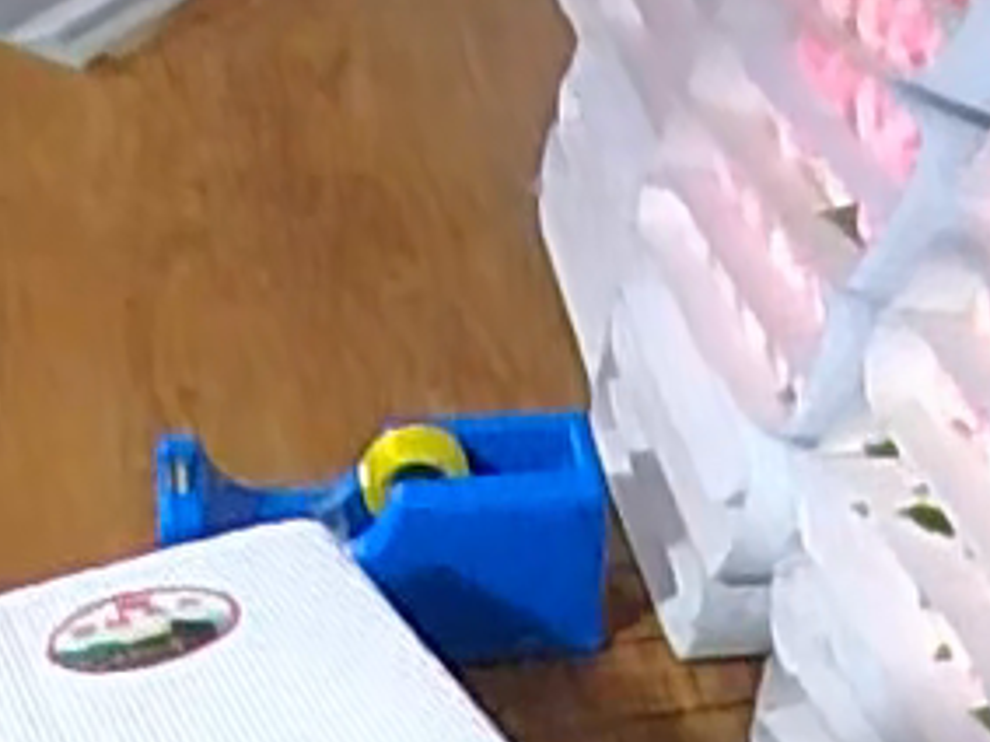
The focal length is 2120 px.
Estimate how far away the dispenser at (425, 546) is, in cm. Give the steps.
Edge pixels: (157, 543), (610, 512)
Actual span ≈ 20.6 cm
Apparent span = sqrt((610 - 157)^2 + (543 - 512)^2) = 454 px
Depth = focal length * actual span / apparent span = 2120 * 20.6 / 454 = 96.2 cm
